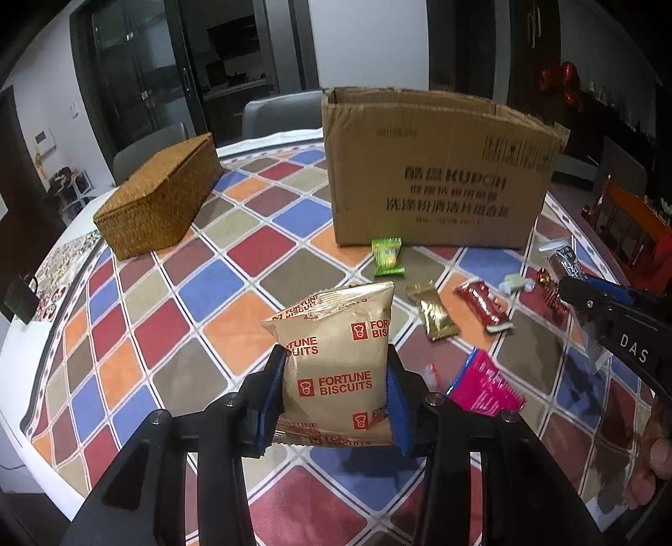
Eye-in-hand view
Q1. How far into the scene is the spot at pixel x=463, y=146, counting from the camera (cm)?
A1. 17.2 centimetres

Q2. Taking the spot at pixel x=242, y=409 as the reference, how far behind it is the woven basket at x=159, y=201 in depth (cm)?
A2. 20.8 centimetres

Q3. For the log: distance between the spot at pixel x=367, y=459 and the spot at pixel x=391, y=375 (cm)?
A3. 10.4 centimetres

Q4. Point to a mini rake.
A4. mini rake not found

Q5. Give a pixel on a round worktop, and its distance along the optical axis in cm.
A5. x=138, y=337, 22.7 centimetres

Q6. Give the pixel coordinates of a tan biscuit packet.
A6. x=336, y=361

